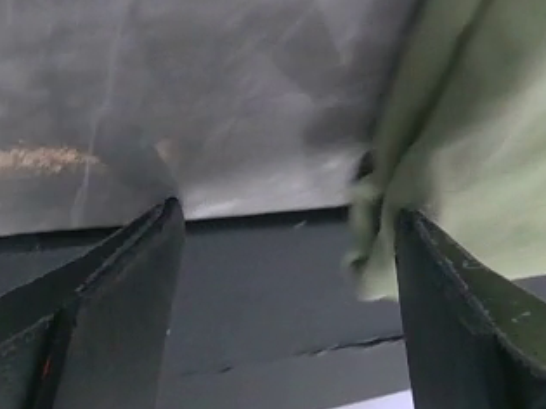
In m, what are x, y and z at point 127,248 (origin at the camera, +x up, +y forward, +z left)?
(-0.007, 0.116, 0.024)

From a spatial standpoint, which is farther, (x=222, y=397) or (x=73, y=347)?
(x=222, y=397)

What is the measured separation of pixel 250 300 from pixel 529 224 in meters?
0.079

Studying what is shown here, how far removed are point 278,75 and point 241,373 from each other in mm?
121

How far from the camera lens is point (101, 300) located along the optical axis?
98 millimetres

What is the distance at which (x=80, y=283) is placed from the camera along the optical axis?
0.329 feet

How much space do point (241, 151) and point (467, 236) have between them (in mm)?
68

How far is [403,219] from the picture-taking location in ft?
0.481

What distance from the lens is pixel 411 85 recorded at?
13.8 centimetres

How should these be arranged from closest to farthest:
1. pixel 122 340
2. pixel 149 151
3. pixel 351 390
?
pixel 122 340 < pixel 149 151 < pixel 351 390

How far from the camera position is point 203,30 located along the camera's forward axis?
11.6 centimetres

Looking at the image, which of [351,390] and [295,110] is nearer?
[295,110]

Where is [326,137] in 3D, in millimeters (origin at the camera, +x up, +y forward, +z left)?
(15, 150, -12)

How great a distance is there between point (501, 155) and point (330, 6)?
58 mm

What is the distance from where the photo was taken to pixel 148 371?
126 millimetres

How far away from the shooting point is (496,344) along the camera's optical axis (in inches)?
3.07

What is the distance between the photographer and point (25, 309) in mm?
91

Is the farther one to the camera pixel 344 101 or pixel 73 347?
pixel 344 101

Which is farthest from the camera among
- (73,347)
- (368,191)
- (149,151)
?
(368,191)

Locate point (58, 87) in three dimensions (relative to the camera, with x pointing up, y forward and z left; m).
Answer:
(0.020, 0.118, 0.037)

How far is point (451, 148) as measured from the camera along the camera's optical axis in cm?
14.4

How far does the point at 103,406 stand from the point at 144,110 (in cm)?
5.3
